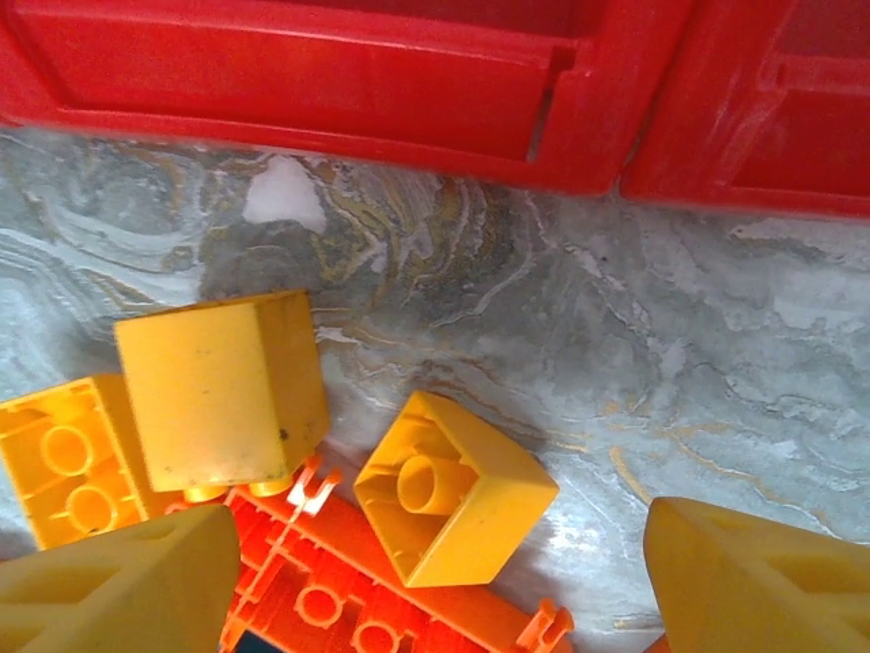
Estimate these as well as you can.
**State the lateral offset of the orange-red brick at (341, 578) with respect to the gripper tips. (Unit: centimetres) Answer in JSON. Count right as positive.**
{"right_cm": -2.4}

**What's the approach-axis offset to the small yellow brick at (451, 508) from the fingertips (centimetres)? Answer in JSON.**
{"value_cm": 1.9}

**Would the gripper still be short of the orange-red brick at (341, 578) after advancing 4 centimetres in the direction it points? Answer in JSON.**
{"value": false}

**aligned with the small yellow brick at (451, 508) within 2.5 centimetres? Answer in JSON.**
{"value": true}

